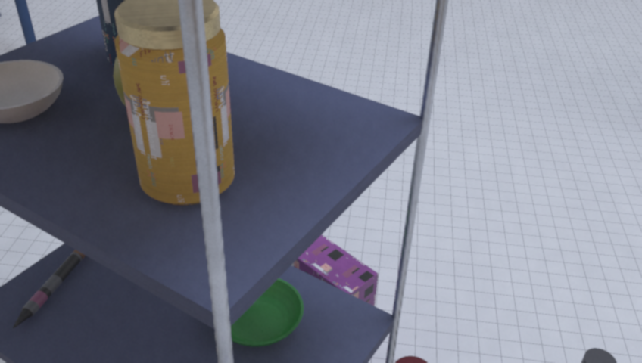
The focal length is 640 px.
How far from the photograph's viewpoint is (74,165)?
479 mm

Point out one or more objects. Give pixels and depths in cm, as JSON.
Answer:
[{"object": "jar", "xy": [167, 97], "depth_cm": 38.6}, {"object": "marker", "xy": [49, 286], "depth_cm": 70.5}]

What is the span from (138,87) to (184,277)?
11.9 centimetres

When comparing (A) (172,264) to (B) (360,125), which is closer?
(A) (172,264)

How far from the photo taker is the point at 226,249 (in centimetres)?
40.9

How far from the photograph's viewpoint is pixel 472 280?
3.682ft

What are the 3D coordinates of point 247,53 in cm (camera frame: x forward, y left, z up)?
(182.3, 21.1, 36.7)

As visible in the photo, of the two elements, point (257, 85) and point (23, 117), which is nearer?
point (23, 117)

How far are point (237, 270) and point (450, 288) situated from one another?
0.77 metres

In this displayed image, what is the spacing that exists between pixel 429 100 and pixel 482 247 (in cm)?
71.9

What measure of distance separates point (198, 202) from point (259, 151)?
0.08m

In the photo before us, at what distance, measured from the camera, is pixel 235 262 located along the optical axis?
1.315 feet

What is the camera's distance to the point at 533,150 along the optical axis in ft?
4.80

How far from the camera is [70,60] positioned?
61.7 cm

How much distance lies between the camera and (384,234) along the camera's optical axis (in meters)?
1.22

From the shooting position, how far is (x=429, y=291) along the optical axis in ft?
3.61

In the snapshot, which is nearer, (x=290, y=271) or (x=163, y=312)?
(x=163, y=312)

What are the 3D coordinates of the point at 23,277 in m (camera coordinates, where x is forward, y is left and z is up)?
(0.733, 0.341, -0.110)
